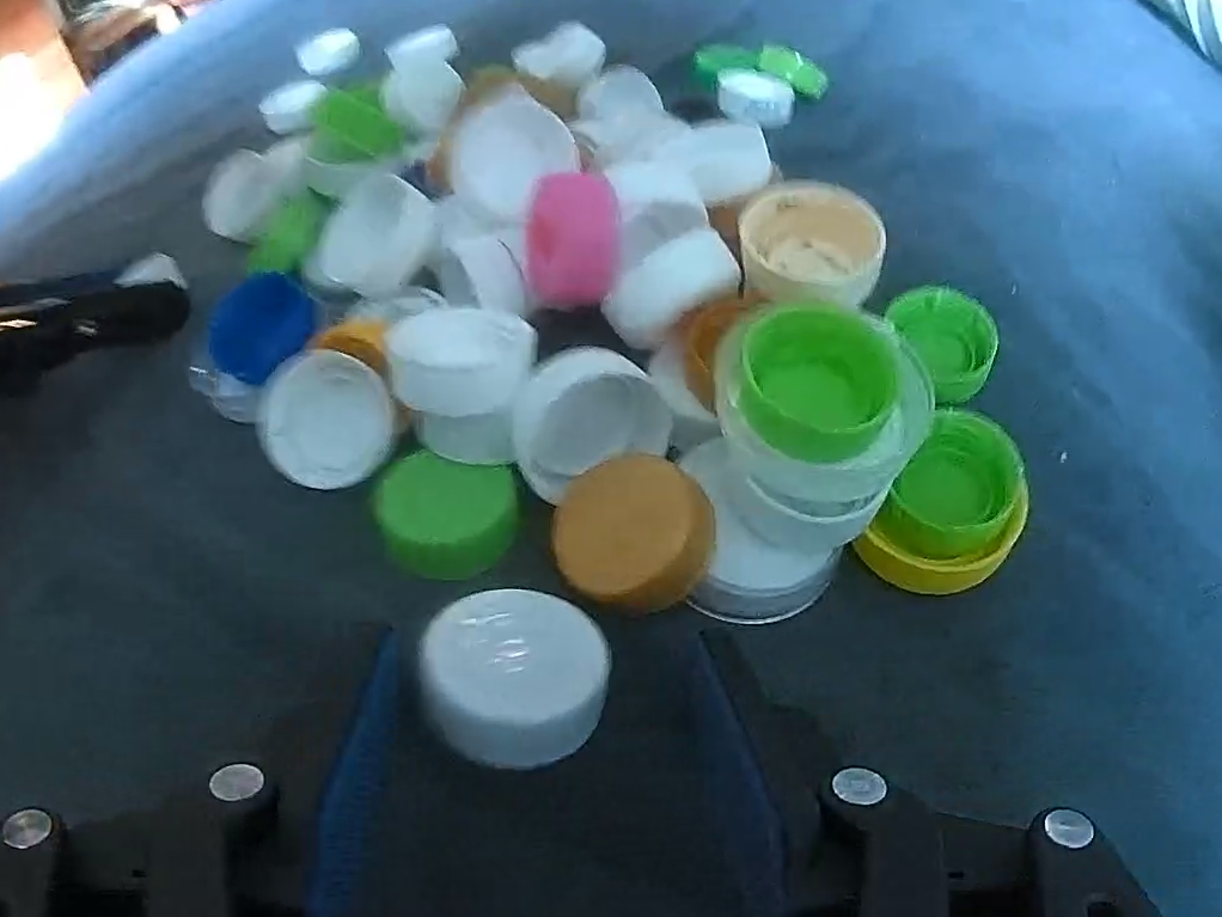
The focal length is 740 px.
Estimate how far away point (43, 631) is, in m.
0.15
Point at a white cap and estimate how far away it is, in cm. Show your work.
Pixel: (515, 670)
Endpoints: (419, 679), (608, 679)
Apparent span = 608 - 419 = 189 px
Physical span ≈ 3.0 cm
Depth = focal length * physical span / apparent span = 740 * 3.0 / 189 = 11.7 cm
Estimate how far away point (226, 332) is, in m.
0.18
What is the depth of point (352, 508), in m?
0.16
